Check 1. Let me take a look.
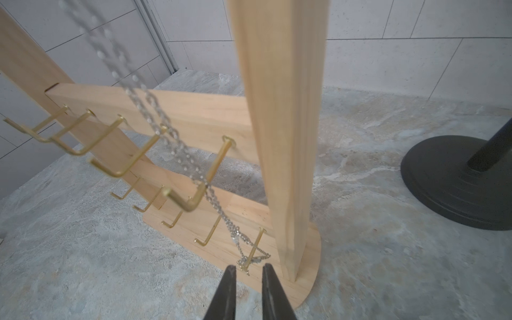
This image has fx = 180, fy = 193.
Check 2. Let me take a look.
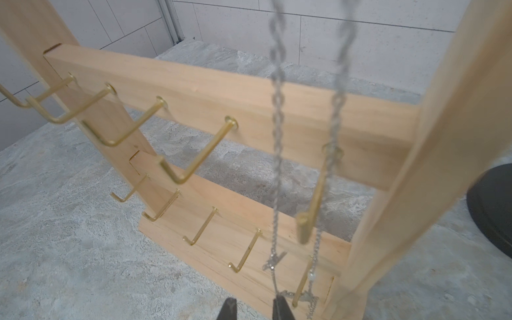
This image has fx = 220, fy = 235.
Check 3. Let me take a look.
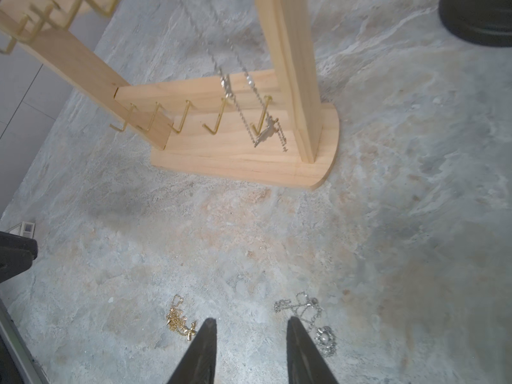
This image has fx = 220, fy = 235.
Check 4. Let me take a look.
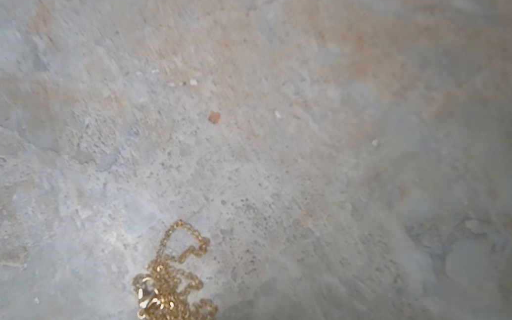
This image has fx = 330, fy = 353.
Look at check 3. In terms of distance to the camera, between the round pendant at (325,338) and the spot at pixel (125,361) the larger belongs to the spot at pixel (125,361).
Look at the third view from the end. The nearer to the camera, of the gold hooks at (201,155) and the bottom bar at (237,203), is the gold hooks.
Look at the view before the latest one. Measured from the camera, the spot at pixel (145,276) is 27 centimetres away.
